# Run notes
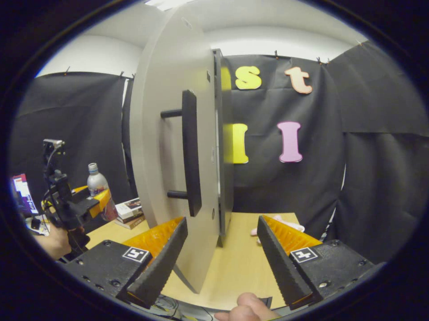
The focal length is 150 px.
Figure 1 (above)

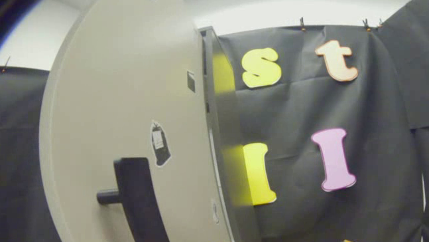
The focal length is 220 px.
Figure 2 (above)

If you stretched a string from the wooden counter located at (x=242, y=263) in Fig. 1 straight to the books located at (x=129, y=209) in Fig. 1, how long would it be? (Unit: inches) I get 22.9 in.
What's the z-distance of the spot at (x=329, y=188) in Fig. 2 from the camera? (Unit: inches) It's roughly 29.3 in from the lens.
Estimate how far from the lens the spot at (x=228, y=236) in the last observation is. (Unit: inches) Its depth is about 15.7 in.
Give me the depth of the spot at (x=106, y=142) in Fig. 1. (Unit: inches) Estimated at 36.7 in.
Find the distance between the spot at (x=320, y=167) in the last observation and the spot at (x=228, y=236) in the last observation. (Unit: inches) Looks like 22.6 in.
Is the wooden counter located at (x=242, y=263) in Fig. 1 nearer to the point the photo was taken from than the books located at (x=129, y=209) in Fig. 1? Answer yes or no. Yes
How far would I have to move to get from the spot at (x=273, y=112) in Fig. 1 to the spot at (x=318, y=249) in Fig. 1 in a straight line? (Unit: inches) ~37.6 in
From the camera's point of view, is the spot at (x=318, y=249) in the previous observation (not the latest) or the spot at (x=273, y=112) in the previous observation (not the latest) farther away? The spot at (x=273, y=112) in the previous observation (not the latest) is further away.
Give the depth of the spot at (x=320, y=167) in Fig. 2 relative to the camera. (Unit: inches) Roughly 30.9 in from the viewpoint.
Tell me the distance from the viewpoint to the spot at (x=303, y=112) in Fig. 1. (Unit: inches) Depth: 30.7 in.
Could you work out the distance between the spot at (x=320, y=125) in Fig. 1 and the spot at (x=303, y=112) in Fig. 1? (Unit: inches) I get 6.0 in.
